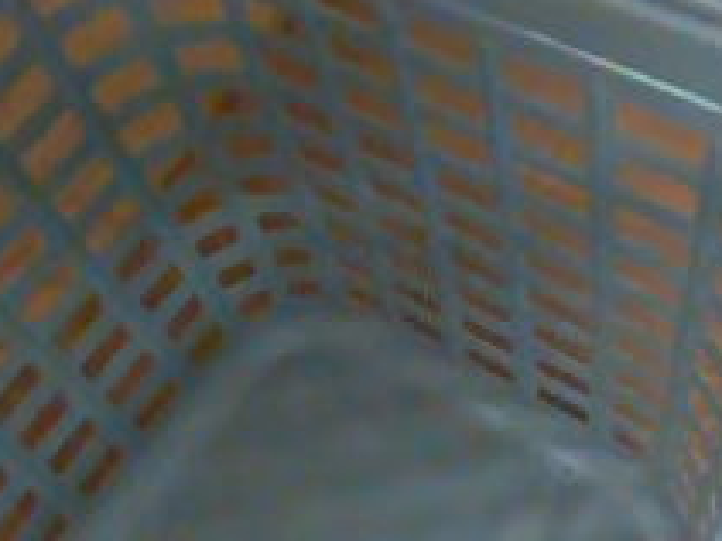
0.9 m — is point 11,467 closer than that to the camera? Reply YES or NO.
YES

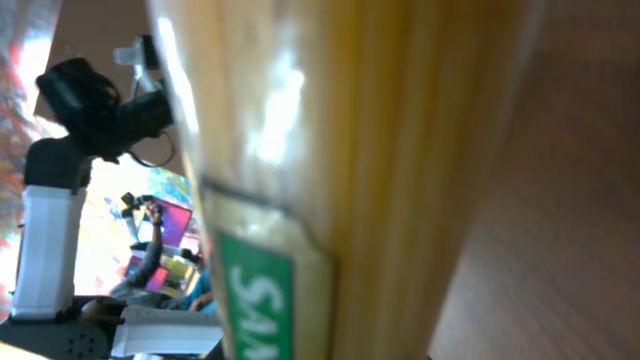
0.22 m — is point 562,308 closer than that to the camera? Reply YES or NO.
NO

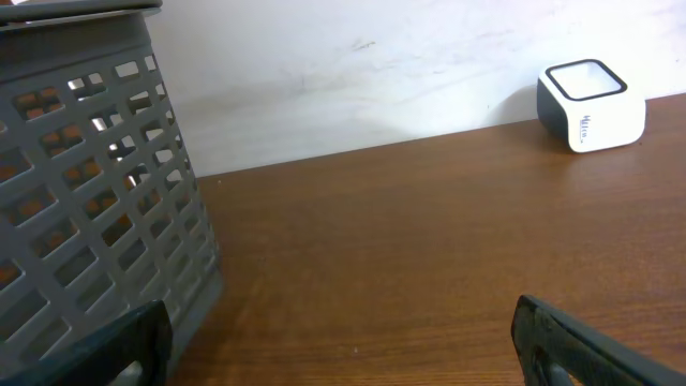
0.22 m — is point 247,347 closer than that to the camera? Reply YES or NO.
NO

